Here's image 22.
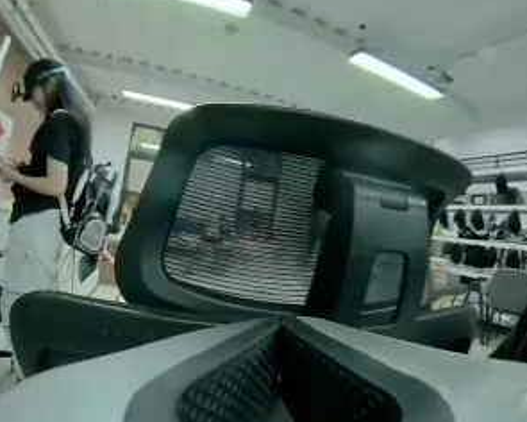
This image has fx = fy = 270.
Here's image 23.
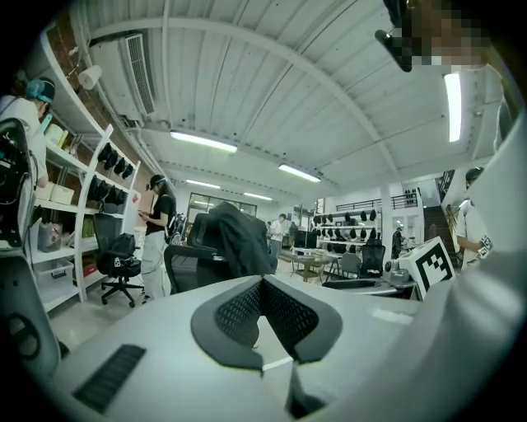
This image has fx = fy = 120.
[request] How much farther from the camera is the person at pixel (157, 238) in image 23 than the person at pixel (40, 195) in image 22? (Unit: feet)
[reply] 0.6ft
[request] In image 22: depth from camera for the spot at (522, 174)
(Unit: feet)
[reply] 7.6ft
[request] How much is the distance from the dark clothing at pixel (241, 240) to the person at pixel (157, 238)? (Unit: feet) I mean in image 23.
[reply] 4.5ft
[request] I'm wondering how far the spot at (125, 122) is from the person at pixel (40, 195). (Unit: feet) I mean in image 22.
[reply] 14.8ft
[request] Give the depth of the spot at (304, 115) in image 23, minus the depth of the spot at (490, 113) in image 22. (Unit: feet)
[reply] -4.8ft
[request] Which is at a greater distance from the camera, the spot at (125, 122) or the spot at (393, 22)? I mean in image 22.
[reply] the spot at (125, 122)
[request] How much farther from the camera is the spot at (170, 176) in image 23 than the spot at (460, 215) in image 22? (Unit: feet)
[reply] 4.5ft
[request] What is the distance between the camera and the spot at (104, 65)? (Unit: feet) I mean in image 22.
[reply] 11.1ft
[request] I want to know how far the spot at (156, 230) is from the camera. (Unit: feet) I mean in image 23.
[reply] 3.8ft
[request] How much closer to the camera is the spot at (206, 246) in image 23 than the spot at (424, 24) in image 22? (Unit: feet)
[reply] 4.5ft
